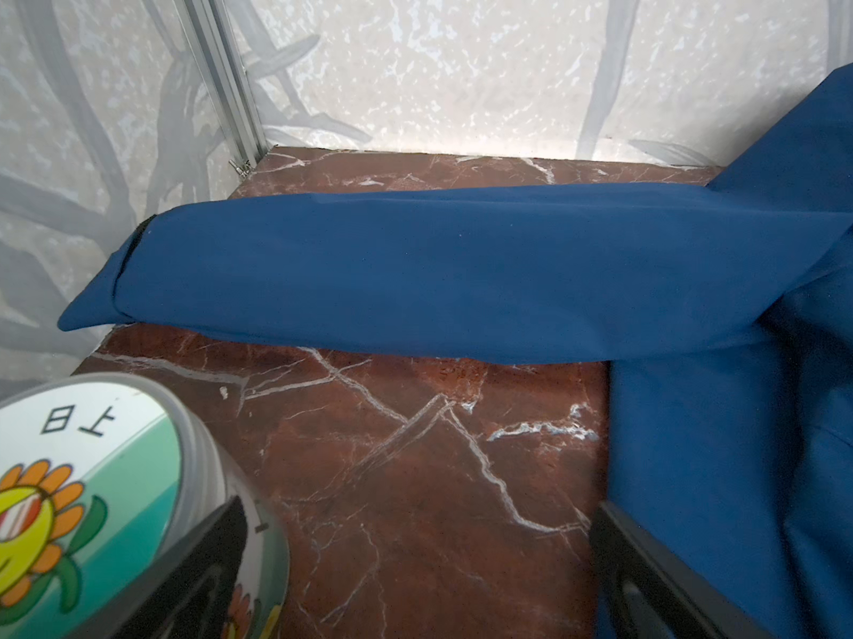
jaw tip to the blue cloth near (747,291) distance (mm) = 201
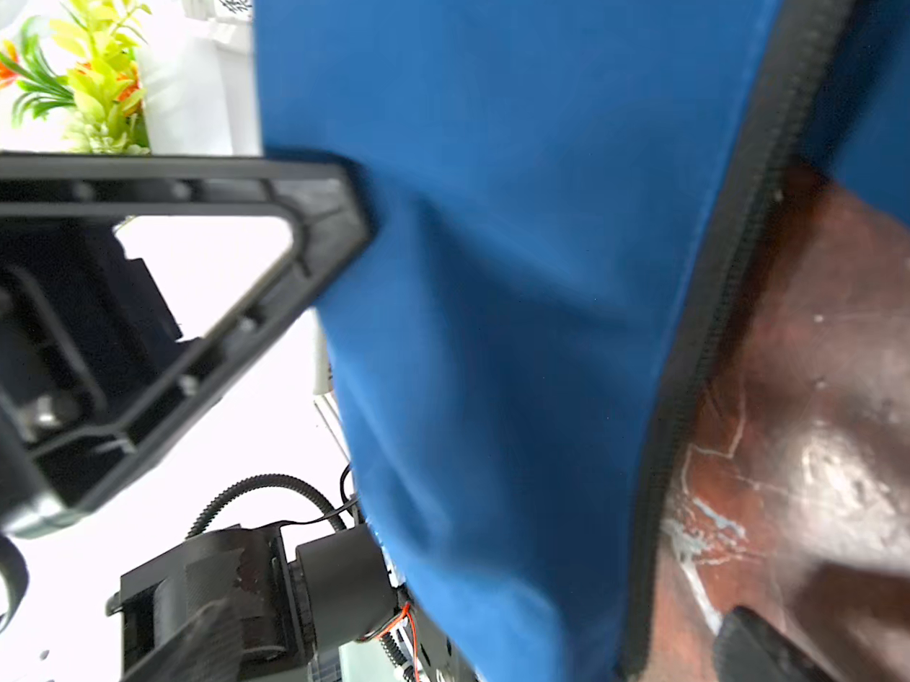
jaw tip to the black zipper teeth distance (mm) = 109
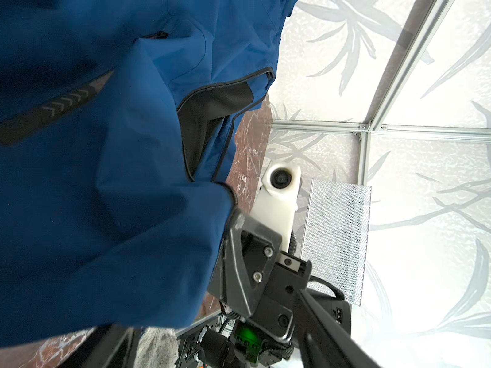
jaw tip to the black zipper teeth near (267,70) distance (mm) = 416
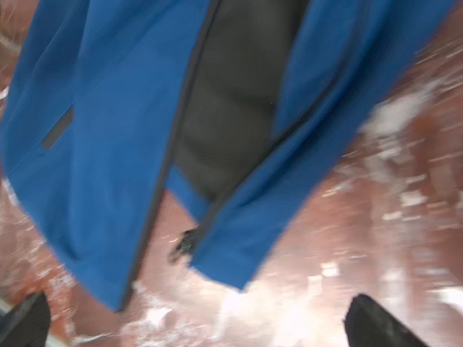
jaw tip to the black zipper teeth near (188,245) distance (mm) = 123
